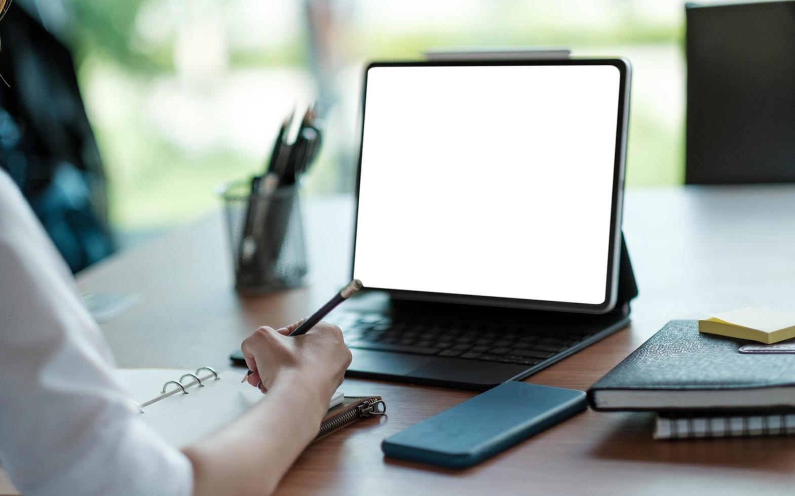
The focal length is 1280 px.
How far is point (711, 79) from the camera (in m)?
1.423
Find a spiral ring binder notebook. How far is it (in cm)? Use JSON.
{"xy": [215, 402], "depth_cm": 103.9}
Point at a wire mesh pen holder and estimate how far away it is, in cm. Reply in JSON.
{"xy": [264, 237], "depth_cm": 141.4}
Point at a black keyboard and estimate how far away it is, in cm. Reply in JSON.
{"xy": [455, 338], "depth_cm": 116.0}
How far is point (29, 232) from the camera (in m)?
0.858
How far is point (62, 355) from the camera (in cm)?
84.5
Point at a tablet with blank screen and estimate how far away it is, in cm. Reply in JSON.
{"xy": [494, 182], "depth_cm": 118.2}
